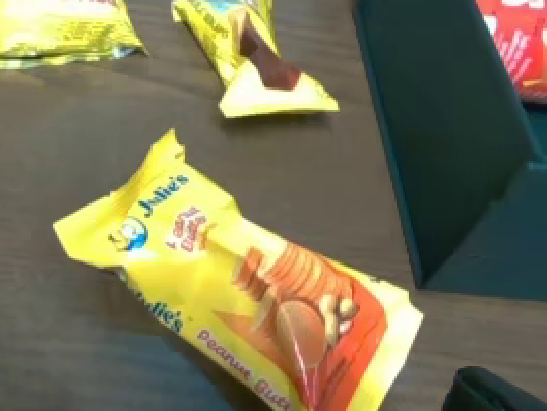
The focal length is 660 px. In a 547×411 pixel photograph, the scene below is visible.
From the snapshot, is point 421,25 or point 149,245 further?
point 421,25

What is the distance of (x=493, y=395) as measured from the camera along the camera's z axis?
0.092m

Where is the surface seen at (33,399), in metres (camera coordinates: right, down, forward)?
(-0.078, 0.064, 0.208)

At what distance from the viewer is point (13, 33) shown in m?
0.281

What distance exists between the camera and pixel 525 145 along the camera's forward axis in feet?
0.718

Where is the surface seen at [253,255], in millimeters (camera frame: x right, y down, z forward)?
(-8, 16, 219)

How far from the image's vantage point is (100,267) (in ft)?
0.801

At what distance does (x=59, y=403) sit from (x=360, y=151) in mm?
174

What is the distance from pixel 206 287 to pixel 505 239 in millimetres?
103

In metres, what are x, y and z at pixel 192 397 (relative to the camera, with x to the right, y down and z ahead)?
(-0.028, 0.064, 0.223)

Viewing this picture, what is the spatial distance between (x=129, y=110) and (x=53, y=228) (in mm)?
75

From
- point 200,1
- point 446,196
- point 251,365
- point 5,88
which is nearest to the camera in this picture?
point 251,365

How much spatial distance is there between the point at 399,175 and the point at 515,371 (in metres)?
0.089

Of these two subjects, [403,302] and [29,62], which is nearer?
[403,302]

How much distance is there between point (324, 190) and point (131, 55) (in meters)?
0.116

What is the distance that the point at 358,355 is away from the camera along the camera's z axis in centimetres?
22.0

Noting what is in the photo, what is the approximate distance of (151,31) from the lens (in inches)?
13.14

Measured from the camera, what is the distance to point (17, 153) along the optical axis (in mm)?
266

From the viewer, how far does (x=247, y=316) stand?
0.219 metres

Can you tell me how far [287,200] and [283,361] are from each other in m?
0.088

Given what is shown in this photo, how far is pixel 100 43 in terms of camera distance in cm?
30.5

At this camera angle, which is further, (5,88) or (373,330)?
(5,88)

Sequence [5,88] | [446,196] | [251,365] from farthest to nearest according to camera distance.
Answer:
1. [5,88]
2. [446,196]
3. [251,365]
